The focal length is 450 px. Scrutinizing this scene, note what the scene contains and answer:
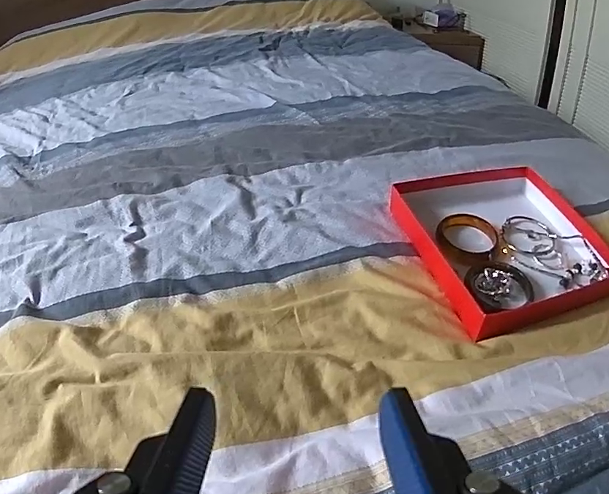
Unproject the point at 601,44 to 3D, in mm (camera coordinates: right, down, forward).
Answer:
(1005, -713, 1175)

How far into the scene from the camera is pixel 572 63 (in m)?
1.348

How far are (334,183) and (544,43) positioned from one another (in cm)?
143.8

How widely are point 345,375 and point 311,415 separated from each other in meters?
0.044

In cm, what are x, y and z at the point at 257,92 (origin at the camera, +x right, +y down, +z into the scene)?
(-9.3, -31.0, 85.9)

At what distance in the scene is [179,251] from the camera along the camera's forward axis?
0.471 metres

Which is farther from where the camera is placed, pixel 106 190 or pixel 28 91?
pixel 28 91

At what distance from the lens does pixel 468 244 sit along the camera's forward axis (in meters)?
0.474

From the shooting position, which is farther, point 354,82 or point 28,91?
point 28,91

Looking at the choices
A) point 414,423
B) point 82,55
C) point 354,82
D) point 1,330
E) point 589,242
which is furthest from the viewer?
point 82,55

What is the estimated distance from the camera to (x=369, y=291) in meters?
0.418

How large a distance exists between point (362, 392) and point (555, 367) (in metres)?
0.170

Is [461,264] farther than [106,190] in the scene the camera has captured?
No

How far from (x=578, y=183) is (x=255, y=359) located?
536mm

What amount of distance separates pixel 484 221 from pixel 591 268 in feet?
0.456

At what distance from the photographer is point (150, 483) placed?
0.079 m

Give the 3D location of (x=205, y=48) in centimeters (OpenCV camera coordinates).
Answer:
(-27.9, -57.0, 117.5)

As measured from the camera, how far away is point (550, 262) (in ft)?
1.480

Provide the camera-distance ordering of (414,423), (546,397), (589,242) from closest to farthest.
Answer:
(414,423), (546,397), (589,242)

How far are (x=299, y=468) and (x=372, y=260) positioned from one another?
0.754 ft

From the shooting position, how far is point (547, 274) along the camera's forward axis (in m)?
0.437

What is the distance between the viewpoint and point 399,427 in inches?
4.05

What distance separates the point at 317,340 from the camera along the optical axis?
1.242 feet
